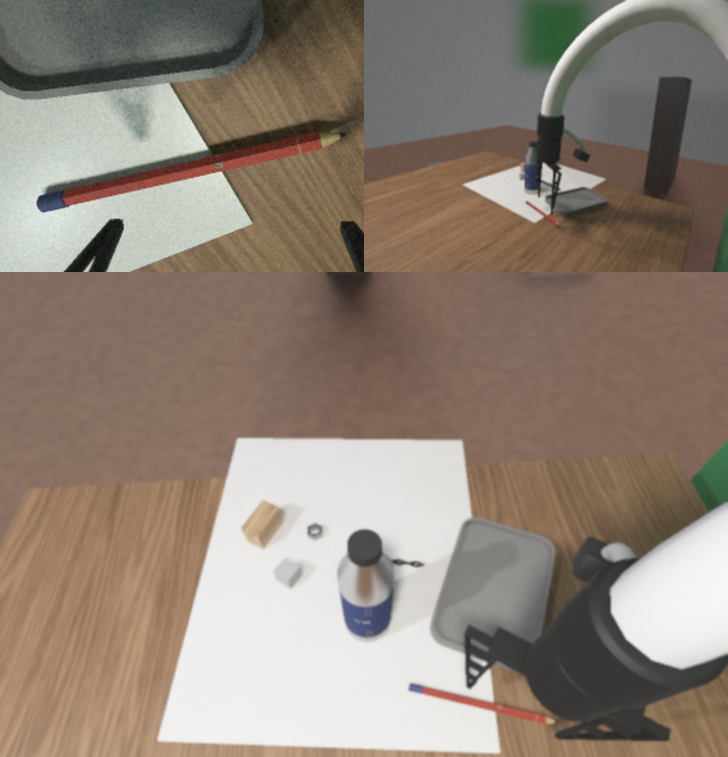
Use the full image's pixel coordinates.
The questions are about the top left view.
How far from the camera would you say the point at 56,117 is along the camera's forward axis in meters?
0.185

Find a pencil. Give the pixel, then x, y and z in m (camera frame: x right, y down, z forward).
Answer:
(188,169), at (0.004, 0.015, 0.176)

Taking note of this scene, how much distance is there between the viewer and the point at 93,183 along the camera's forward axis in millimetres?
197

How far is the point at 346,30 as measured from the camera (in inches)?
5.89

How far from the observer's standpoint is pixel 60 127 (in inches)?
7.37

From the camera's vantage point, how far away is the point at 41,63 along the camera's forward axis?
172mm

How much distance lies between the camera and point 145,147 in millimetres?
184

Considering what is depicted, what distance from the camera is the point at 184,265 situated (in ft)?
0.703

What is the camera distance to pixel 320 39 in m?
0.153
